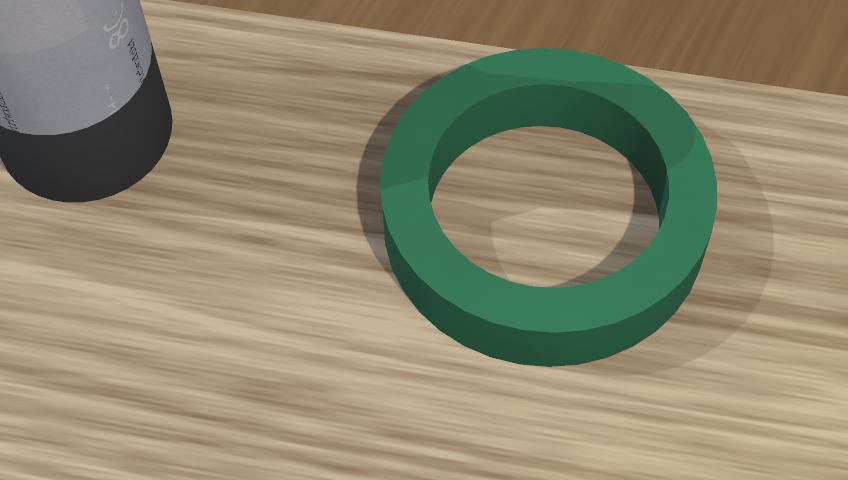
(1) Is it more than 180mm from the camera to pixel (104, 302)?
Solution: yes
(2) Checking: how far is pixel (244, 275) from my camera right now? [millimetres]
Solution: 457mm
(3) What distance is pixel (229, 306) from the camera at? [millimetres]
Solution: 452mm
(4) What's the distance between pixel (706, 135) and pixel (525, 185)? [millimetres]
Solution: 66mm
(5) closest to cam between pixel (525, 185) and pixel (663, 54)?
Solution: pixel (525, 185)
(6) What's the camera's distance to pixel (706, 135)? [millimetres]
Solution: 482mm
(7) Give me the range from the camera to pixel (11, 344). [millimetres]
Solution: 446mm
